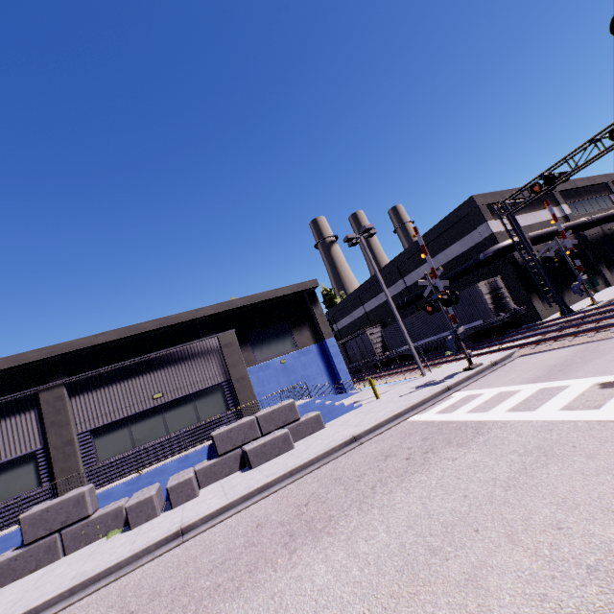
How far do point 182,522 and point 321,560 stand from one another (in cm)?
600

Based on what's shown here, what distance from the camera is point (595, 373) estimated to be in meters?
8.63

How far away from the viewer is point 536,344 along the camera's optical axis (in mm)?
14617

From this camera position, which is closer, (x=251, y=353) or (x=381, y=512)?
(x=381, y=512)

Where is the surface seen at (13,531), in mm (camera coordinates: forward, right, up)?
(10891, -10397, -7981)

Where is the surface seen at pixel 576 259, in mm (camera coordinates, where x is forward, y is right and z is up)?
(20109, 17627, 3111)

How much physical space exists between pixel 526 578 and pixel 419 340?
25.4 m

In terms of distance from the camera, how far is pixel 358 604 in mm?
3920

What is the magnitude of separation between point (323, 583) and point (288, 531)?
7.42 feet

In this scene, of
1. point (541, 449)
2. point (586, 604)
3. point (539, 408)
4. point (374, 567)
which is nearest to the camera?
point (586, 604)

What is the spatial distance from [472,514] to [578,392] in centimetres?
535

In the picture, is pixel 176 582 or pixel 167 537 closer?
pixel 176 582

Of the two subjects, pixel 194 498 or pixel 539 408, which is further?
pixel 194 498

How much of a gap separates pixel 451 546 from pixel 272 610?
271 centimetres

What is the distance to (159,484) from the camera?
12539 millimetres

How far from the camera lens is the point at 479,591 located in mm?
3441

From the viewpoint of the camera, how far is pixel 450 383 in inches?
530

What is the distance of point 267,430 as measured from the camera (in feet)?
45.4

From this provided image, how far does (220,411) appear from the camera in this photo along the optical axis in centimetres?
1606

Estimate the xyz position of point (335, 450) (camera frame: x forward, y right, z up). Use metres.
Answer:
(10.75, 0.99, -5.02)

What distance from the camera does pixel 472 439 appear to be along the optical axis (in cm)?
750

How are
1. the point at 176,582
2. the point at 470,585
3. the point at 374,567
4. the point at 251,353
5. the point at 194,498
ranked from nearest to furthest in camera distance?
the point at 470,585 < the point at 374,567 < the point at 176,582 < the point at 194,498 < the point at 251,353

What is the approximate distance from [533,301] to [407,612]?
2519cm
